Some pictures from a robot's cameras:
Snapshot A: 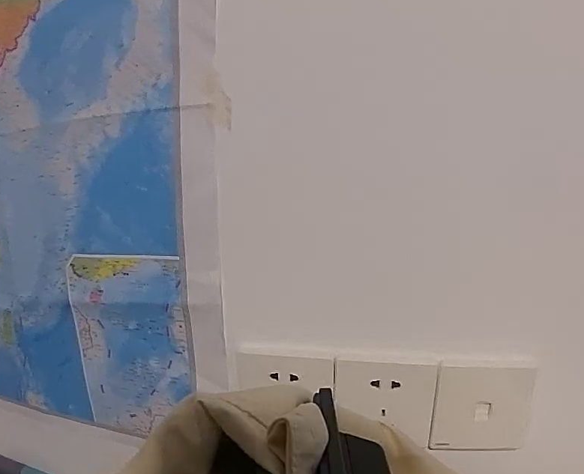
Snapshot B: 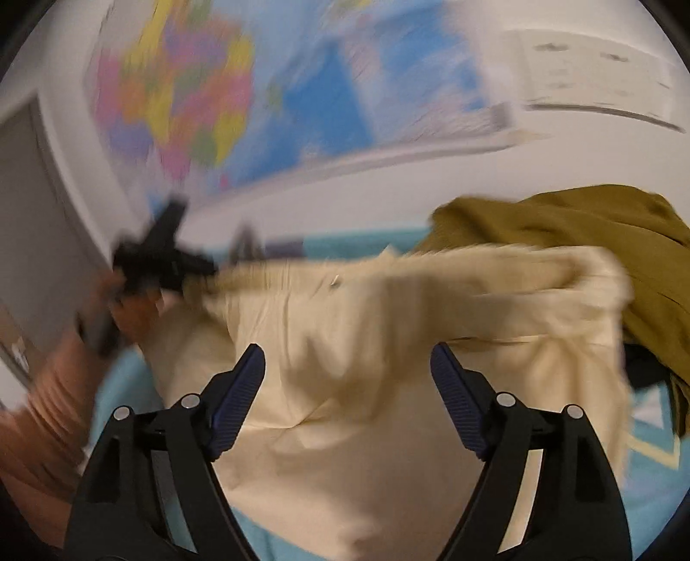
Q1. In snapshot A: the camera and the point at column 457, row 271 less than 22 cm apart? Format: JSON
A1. {"result": false}

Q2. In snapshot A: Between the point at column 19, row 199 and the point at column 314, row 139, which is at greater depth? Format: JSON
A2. {"result": "point at column 19, row 199"}

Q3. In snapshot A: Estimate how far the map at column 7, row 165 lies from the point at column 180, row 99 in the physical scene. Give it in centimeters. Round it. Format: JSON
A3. {"result_cm": 20}

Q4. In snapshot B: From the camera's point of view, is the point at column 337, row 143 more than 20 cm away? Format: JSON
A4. {"result": true}

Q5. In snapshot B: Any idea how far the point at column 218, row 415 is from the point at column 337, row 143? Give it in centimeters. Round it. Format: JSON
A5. {"result_cm": 30}

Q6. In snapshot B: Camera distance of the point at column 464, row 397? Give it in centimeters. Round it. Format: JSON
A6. {"result_cm": 7}

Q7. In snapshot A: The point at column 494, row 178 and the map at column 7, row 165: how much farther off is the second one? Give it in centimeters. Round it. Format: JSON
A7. {"result_cm": 9}

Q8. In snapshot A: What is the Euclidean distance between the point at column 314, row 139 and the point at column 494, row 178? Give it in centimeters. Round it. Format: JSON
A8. {"result_cm": 13}

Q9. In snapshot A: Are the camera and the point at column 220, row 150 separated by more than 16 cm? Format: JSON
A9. {"result": true}

